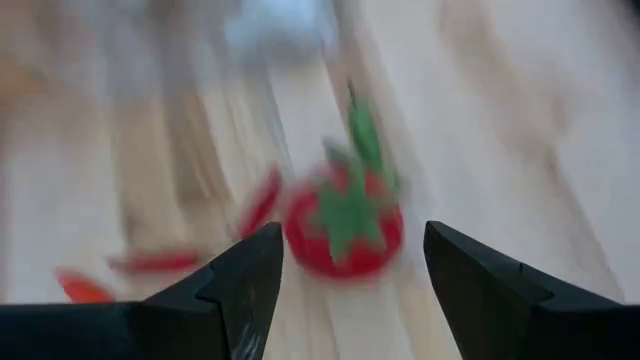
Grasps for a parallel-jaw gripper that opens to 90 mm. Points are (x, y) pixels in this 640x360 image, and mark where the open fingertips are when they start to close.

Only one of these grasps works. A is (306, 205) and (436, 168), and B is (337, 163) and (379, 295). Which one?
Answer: B

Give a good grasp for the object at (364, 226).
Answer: [[278, 251], [412, 211]]

